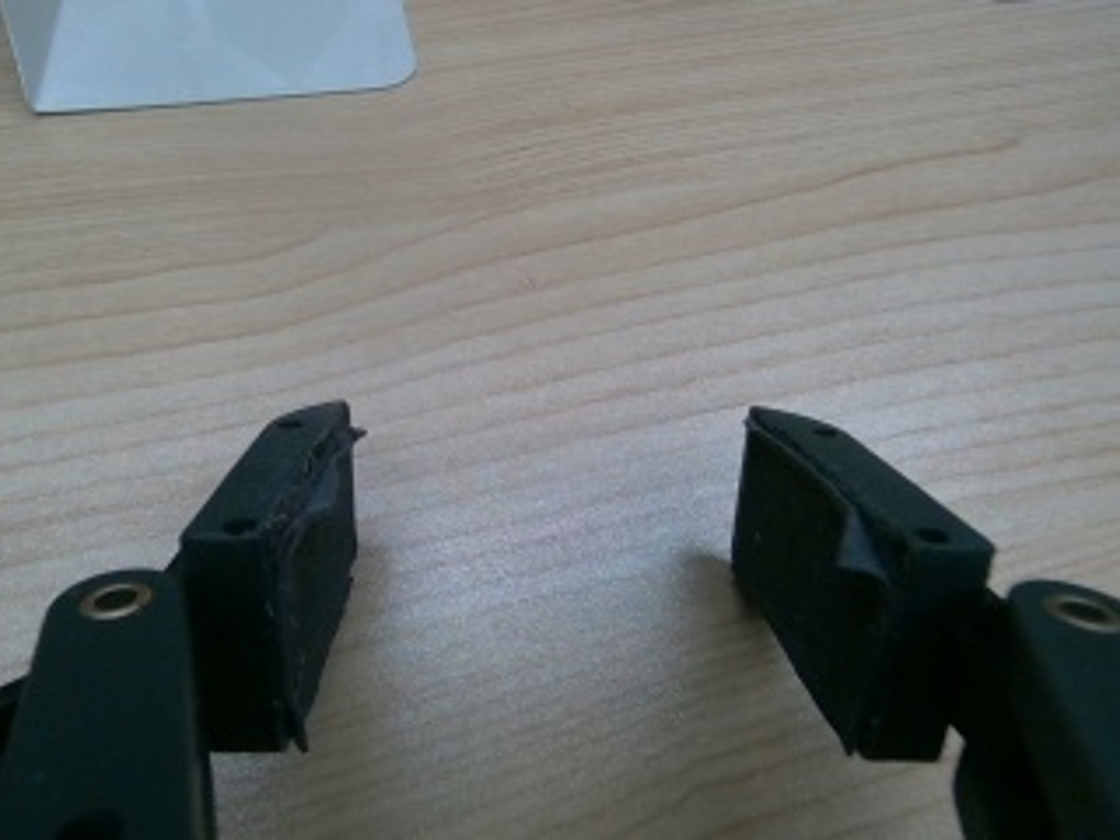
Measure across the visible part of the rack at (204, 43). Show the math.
Physical span ≈ 8.8 cm
Edge pixels: (15, 57), (414, 57)
Span in the image = 414 - 15 = 399 px
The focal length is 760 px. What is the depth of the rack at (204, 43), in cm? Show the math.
Depth = focal length × physical span / span in the image = 760 × 8.8 / 399 = 16.8 cm
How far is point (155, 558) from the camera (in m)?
0.11
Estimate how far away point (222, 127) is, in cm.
16.4
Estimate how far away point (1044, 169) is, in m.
0.16
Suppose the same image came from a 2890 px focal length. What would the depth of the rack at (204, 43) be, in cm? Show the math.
Depth = focal length × physical span / span in the image = 2890 × 8.8 / 399 = 63.7 cm
